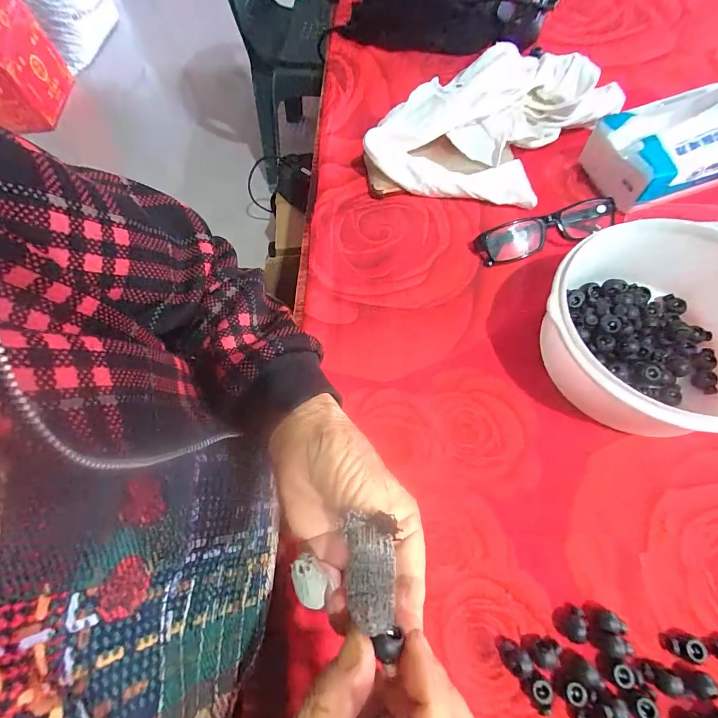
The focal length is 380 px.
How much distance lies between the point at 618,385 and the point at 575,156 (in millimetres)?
316

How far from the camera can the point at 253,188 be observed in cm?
107.4

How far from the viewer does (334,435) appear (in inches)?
8.68

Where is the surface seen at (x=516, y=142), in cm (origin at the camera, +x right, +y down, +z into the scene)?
(17.7, -24.3, 42.6)

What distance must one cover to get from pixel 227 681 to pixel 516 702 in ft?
0.590

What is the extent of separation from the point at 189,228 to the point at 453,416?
24.8cm

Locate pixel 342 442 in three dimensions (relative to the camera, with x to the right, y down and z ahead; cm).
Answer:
(-0.9, 4.7, 21.6)

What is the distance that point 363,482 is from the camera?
198 mm

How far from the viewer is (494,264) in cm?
38.1

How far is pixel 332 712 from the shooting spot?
0.482ft

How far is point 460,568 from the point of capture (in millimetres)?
274

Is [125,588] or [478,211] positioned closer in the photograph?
[125,588]

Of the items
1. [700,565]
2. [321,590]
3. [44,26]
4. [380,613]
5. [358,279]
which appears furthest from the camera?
[44,26]

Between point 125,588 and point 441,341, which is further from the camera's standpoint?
point 441,341

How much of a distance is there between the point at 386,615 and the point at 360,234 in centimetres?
33.7

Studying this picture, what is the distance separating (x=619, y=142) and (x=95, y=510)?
0.506m

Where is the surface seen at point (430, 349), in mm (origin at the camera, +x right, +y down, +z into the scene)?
(65, -8, 346)

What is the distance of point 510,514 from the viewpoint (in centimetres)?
28.6

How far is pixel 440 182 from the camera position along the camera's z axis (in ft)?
1.347

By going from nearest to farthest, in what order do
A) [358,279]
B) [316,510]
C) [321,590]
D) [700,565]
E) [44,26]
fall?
[321,590] < [316,510] < [700,565] < [358,279] < [44,26]

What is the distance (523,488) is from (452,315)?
161 millimetres

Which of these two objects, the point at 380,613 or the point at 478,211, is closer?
the point at 380,613

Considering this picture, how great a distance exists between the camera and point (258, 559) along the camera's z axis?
252 millimetres
